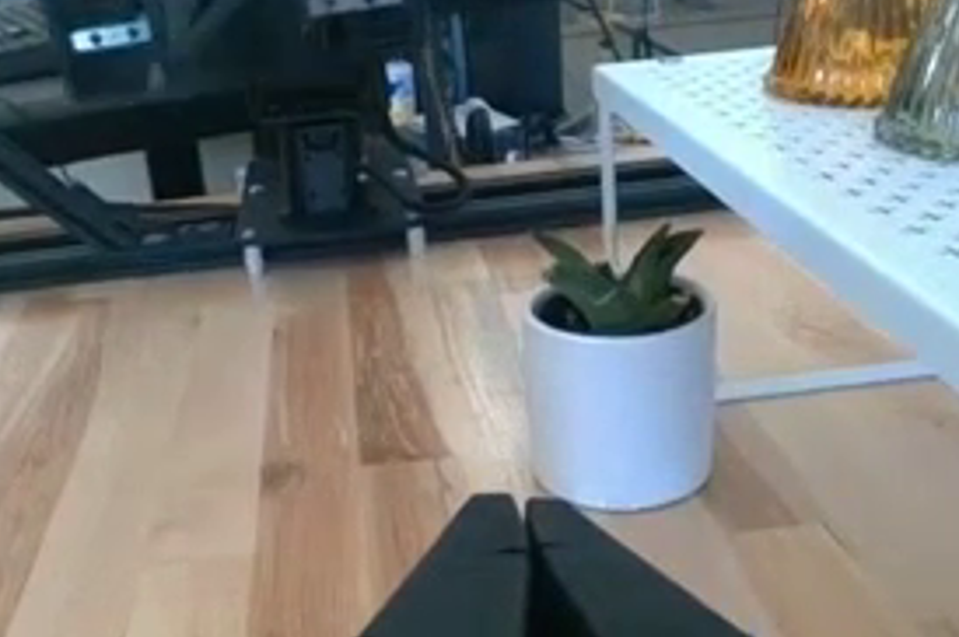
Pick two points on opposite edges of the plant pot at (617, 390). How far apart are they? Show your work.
Actual span ≈ 6.9 cm
Opposite edges: (530, 395), (712, 395)
Span in the image = 712 - 530 = 182 px
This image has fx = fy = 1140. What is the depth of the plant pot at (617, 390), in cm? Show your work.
Distance from the camera = focal length × actual span / span in the image = 1140 × 6.9 / 182 = 43.2 cm
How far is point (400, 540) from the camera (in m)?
0.44
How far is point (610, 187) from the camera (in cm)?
50.2
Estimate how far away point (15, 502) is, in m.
0.49
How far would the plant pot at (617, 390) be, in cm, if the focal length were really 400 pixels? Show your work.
Distance from the camera = focal length × actual span / span in the image = 400 × 6.9 / 182 = 15.2 cm
